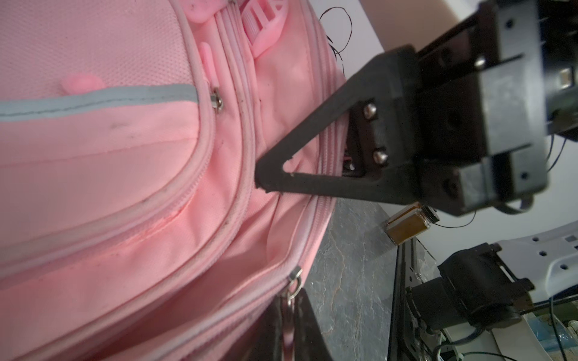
From where the picture was taken, the spot at pixel (x=211, y=171) is about ten centimetres away.
From where the picture was taken, the spot at pixel (x=81, y=55) is about eight centimetres away.
From where the picture was taken, the spot at pixel (x=297, y=310) is about eight centimetres away.
From where the picture was taken, the spot at pixel (x=95, y=56) is about nine centimetres away.
